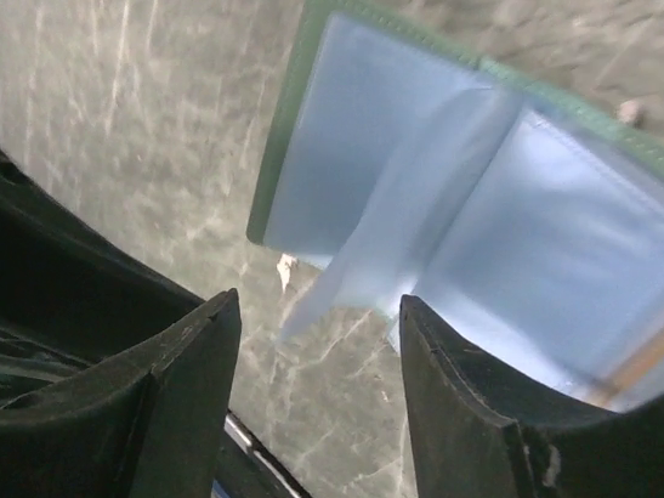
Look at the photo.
The surface at column 237, row 146 is it farther from camera than the surface at column 91, row 27?
no

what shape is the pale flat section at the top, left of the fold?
roughly rectangular

Could you estimate how far the surface at column 555, row 190 is from the camera? Round it. Don't use digits.
fifteen centimetres

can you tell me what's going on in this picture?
a dark two-fingered gripper is over a mottled grey surface, near a pale bluish-white object with green edges and a raised flap in the middle.

how far the spot at column 566, row 253 from the surface at column 237, row 146
Round it. Don't use digits.
sixteen centimetres

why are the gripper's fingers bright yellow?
they're not yellow, the gripper's fingers are black.

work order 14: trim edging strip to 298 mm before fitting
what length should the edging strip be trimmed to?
it should be trimmed to 298 mm.

Guess how far the spot at column 566, row 253 is from the lens. Round it. Don't use digits.
fifteen centimetres

